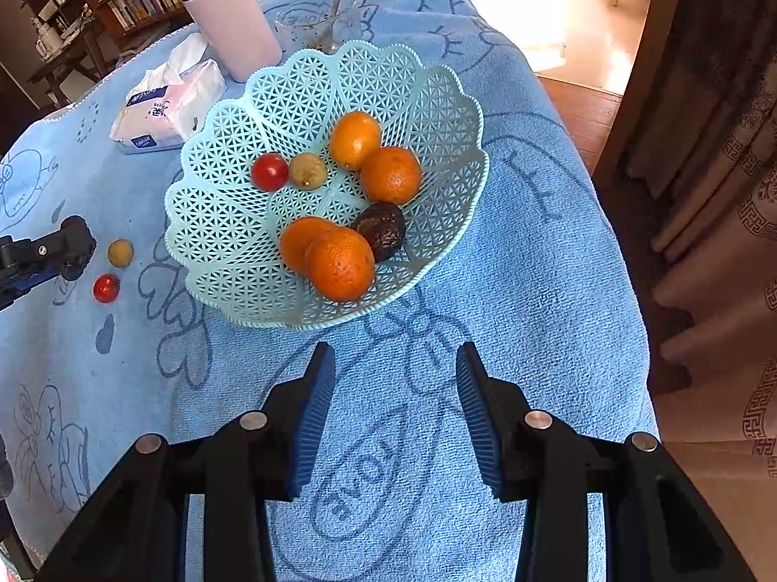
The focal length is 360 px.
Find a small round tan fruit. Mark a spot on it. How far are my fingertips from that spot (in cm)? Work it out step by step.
Where the fingertips would meet: pixel (395, 362), depth: about 12.9 cm
Small round tan fruit: pixel (306, 169), depth: about 24.1 cm
Ahead = object depth - fingertip depth = 24.1 - 12.9 = 11.2 cm
Right of the fingertips: about -6.0 cm
Down from the fingertips: about -10.1 cm
Distance = sqrt(ahead^2 + right^2 + down^2) = sqrt(11.2^2 + (-6.0)^2 + (-10.1)^2) = 16.2 cm
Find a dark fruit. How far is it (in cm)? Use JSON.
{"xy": [382, 223], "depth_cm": 20.5}
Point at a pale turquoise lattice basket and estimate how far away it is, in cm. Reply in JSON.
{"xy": [224, 230], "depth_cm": 24.0}
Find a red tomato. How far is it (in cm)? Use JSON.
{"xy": [270, 169], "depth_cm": 24.7}
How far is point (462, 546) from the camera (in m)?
0.146
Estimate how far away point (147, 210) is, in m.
0.287
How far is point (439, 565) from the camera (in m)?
0.143
